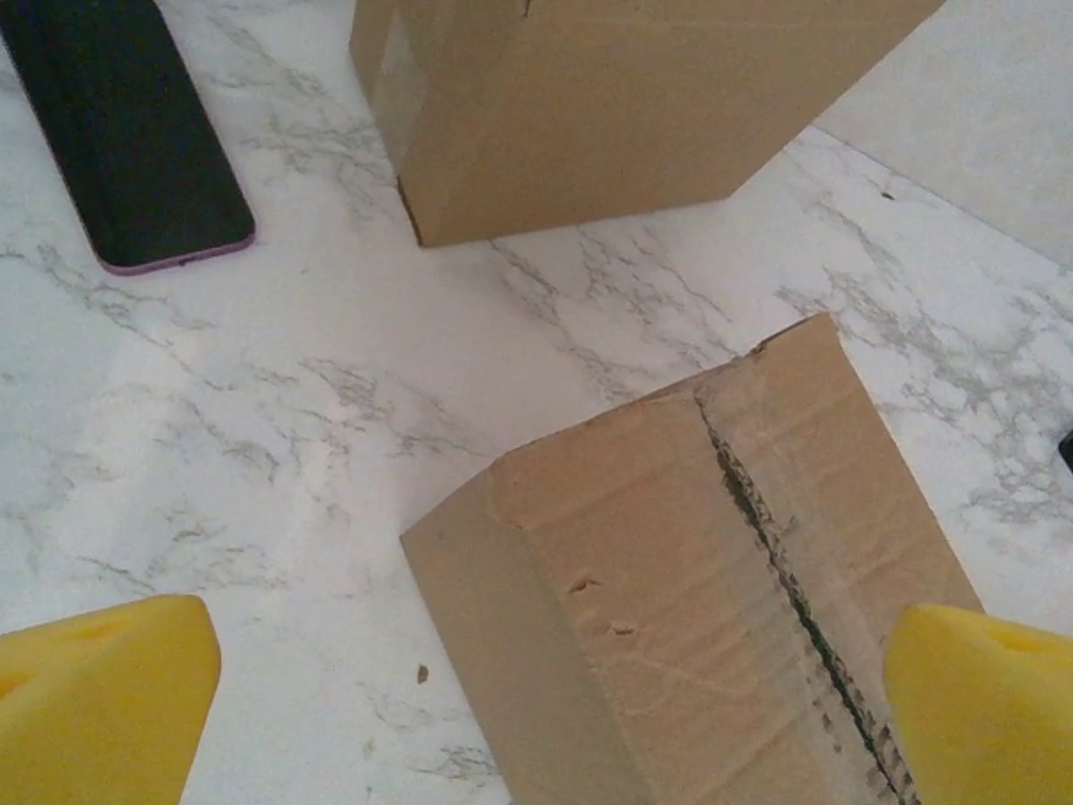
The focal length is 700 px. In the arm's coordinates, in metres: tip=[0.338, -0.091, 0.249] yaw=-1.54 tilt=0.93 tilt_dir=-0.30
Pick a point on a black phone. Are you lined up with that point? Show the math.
Black phone: pixel (131, 133)
Going straight down, the gripper lands at: (334, 657)
Error right in the picture ~ -0.122 m
Error up in the picture ~ 0.235 m
Picture right, in the arm's axes = (cos(yaw), sin(yaw)) = (cos(-1.54), sin(-1.54)) = (0.031, -1.000)
Picture up, in the arm's axes = (-sin(yaw), cos(yaw)) = (1.000, 0.031)
Move = error right * picture right + error up * picture up = -0.122 * (0.031, -1.000) + 0.235 * (1.000, 0.031) = (0.231, 0.129) m
Goal = tip + move = (0.338, -0.091) + (0.231, 0.129) = (0.569, 0.038) m
Length of the move = sqrt(0.231**2 + 0.129**2) = 0.265 m
Lined up (within 0.02 m)? 0.265 >= 0.02, so no
